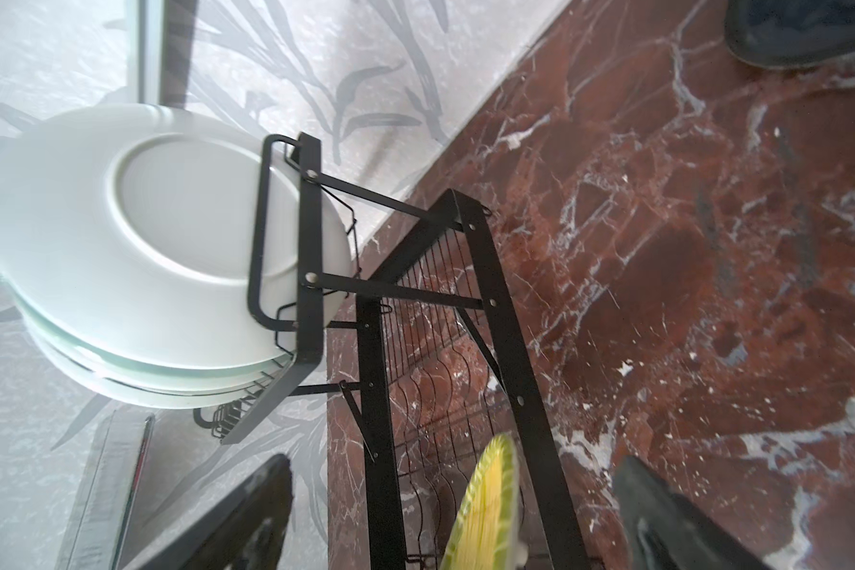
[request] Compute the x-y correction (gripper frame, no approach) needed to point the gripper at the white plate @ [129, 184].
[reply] 18.8 cm left and 5.2 cm up
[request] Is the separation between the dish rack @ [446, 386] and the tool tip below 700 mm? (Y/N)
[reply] Y
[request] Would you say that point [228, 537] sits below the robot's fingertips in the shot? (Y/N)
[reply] Y
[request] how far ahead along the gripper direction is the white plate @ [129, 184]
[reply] 12.9 cm
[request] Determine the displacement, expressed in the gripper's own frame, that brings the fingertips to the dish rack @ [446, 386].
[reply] 0.8 cm left, 24.2 cm down and 29.1 cm forward
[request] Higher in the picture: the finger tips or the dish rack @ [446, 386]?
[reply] the dish rack @ [446, 386]
